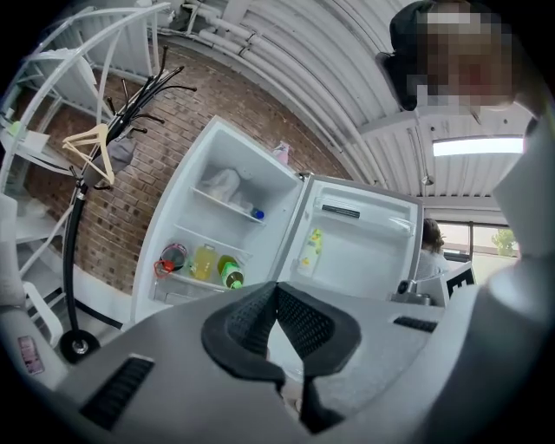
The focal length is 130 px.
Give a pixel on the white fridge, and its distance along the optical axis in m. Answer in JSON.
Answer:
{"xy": [217, 234], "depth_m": 0.837}

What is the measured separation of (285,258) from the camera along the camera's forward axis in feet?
1.602

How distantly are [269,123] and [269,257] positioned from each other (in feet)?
4.269

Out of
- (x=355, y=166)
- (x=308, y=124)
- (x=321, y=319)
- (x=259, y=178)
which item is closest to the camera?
(x=321, y=319)

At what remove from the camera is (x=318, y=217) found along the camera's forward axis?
1.591ft

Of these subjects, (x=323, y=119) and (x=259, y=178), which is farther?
(x=323, y=119)

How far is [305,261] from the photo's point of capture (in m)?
0.412

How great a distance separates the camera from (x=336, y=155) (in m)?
1.743

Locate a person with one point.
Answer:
(429, 247)

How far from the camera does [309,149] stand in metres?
1.471

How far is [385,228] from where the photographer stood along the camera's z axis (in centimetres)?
37.1

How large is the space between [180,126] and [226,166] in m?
0.651

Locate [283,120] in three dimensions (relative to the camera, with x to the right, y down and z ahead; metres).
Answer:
(0.067, -1.118, 1.249)

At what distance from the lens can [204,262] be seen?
569 millimetres

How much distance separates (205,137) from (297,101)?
4.204 ft

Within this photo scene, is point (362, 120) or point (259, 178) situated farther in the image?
point (362, 120)

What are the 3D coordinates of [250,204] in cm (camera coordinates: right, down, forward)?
(-15.2, -9.7, 72.9)

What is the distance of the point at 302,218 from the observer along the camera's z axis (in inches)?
20.36

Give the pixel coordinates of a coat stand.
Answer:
(96, 142)

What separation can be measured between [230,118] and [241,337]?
1385mm
